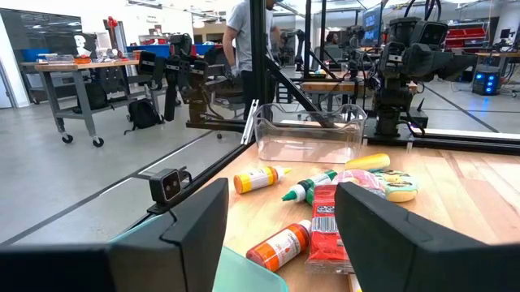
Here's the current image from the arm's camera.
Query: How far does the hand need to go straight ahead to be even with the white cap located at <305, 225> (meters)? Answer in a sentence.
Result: The white cap located at <305, 225> lies ahead of the gripper tips, along the gripper axis, by 0.190 m.
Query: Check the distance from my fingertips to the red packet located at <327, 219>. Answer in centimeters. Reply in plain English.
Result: Straight-line range from the fingertips to the red packet located at <327, 219>: 24.4 cm.
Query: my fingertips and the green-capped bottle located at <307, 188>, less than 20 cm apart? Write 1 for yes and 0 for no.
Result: 0
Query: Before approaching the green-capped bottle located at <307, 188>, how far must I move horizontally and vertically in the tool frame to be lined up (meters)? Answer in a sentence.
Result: The in-plane displacement from the gripper axis to the green-capped bottle located at <307, 188> amounts to 0.070 m to the right and 0.168 m down.
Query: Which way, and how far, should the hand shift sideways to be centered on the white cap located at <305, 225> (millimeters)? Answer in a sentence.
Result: Lining my fingers up with the white cap located at <305, 225> takes a sideways move of 50 mm to the right.
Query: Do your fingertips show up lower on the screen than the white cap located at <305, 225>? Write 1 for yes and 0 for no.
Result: 0.
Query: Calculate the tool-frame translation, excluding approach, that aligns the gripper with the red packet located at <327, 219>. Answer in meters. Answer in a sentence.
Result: To line the gripper up with the red packet located at <327, 219> in its own frame, it should move 0.074 m to the right and 0.147 m down.
